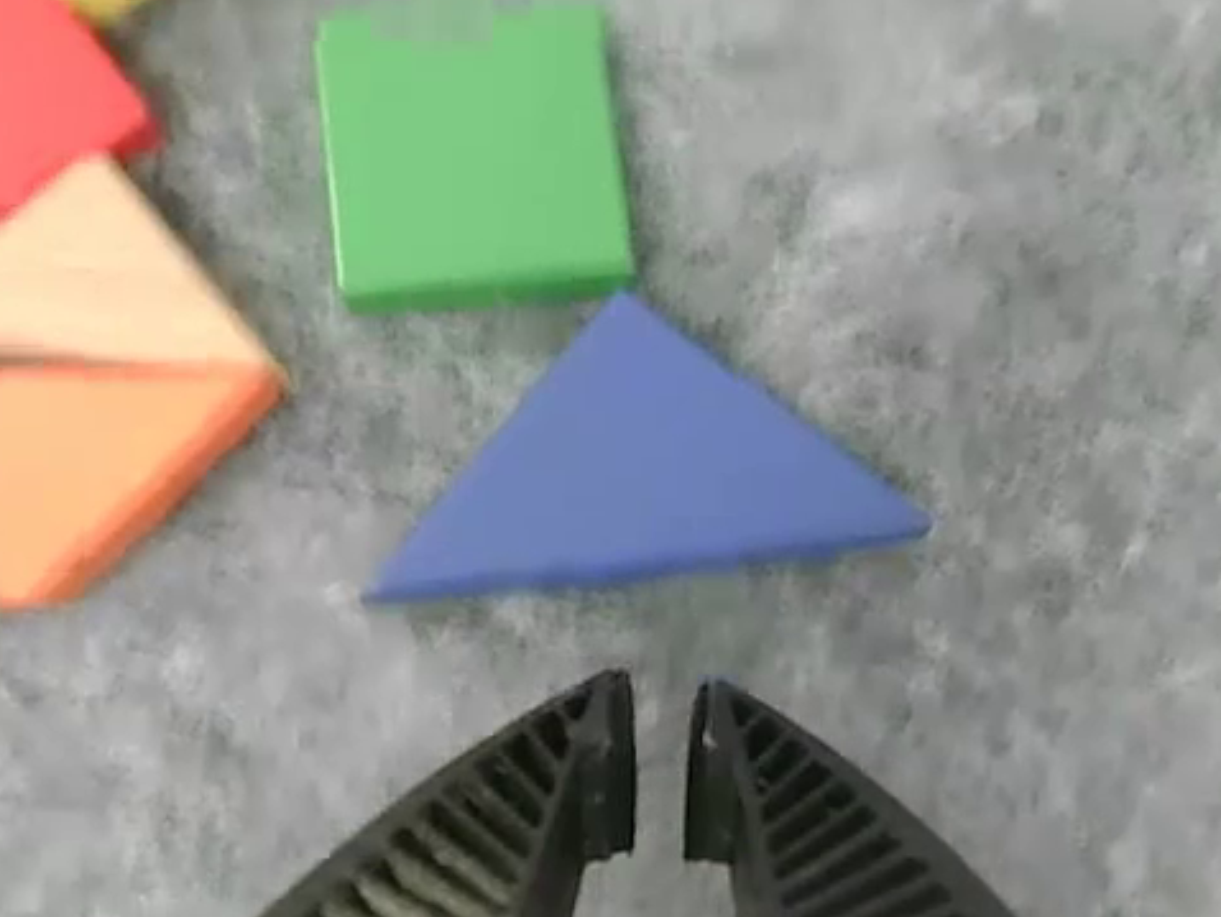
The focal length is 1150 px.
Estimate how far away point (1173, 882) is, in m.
0.14
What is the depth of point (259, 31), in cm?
14.5
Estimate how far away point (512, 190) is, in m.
0.14
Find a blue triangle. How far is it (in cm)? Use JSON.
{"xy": [642, 466], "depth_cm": 13.5}
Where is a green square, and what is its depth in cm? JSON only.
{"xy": [468, 116], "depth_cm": 14.6}
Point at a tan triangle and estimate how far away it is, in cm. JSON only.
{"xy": [80, 277], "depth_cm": 13.5}
